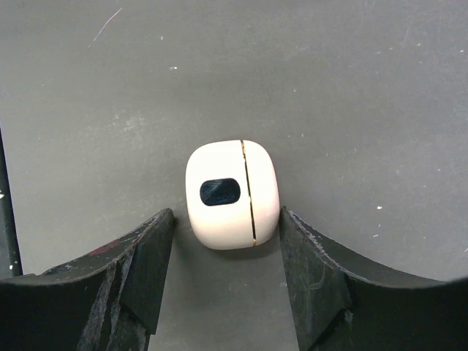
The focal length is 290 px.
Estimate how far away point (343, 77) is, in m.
0.173
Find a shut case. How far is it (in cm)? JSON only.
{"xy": [232, 193], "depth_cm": 13.0}
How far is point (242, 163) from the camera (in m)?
0.136
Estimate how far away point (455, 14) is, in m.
0.184
